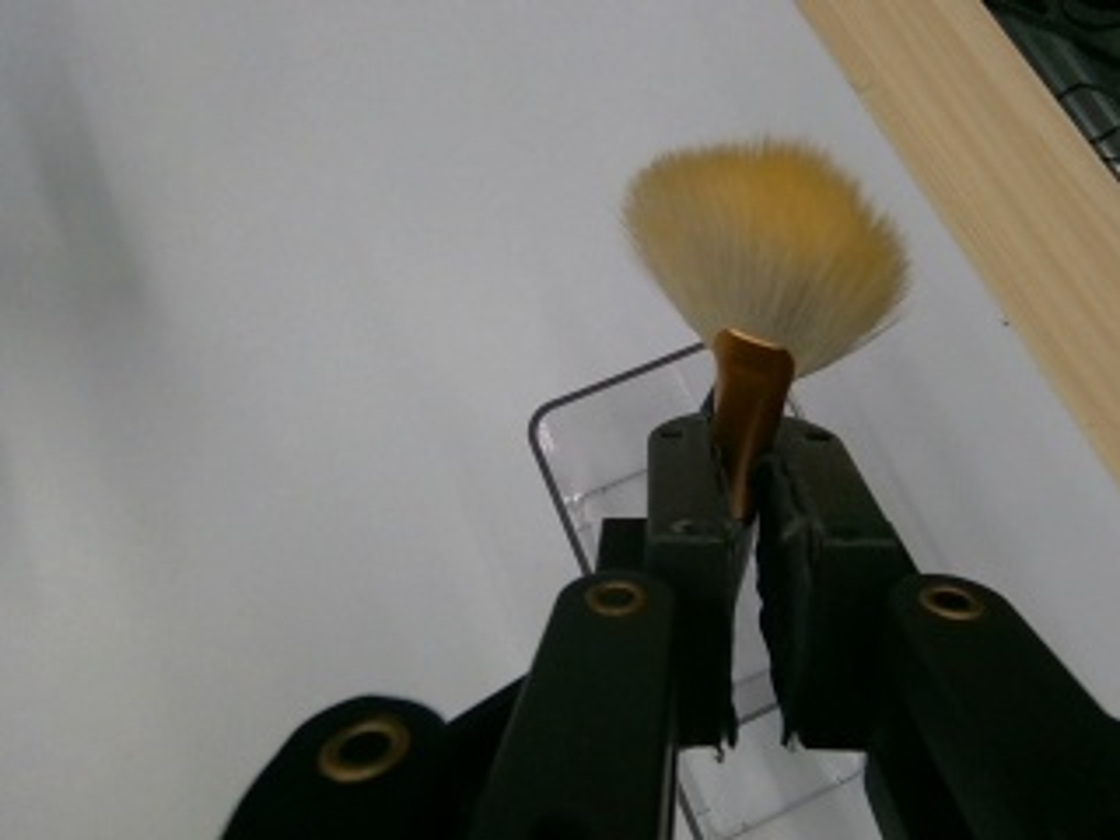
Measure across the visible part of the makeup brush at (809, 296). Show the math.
Actual span ≈ 2.9 cm
Endpoints: (701, 337), (904, 261)
Apparent span = √((904 - 701)² + (337 - 261)²) = 217 px
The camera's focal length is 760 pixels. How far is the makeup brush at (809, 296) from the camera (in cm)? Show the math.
Depth = focal length · actual span / apparent span = 760 · 2.9 / 217 = 10.2 cm
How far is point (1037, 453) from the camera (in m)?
0.290
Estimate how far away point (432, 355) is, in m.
0.289
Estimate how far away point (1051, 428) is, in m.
0.293
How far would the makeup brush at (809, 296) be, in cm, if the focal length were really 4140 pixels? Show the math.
Depth = focal length · actual span / apparent span = 4140 · 2.9 / 217 = 55.3 cm
